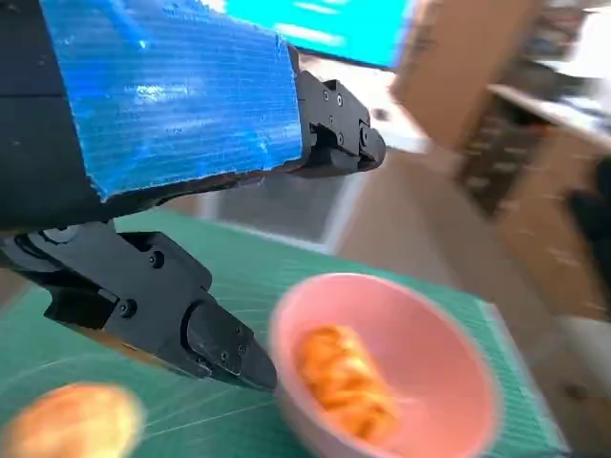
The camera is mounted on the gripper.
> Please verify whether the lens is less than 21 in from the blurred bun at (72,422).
yep
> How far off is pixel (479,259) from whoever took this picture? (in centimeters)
217.6 cm
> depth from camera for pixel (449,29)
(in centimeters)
348.7 cm
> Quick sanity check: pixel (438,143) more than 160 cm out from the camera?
yep
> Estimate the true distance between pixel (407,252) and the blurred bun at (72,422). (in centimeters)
192.8 cm
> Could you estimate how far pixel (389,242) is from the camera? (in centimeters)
206.9 cm
